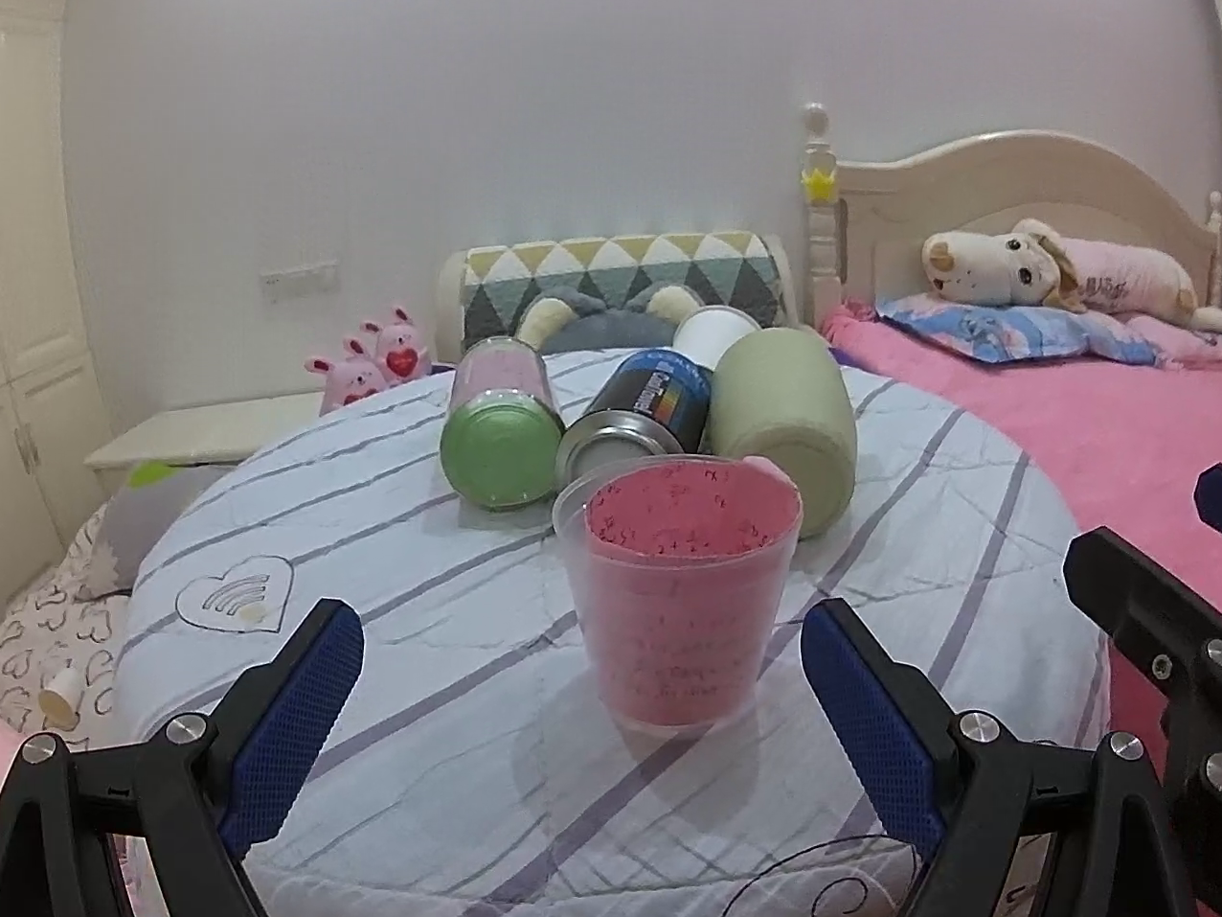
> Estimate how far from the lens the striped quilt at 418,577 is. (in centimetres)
25 centimetres
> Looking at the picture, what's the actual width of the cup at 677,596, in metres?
0.06 metres
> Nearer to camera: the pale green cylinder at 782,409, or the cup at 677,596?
the cup
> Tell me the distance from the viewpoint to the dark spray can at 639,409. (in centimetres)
26 centimetres
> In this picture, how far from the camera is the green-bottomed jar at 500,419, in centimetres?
29 centimetres
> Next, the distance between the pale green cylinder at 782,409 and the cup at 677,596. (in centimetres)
13 centimetres
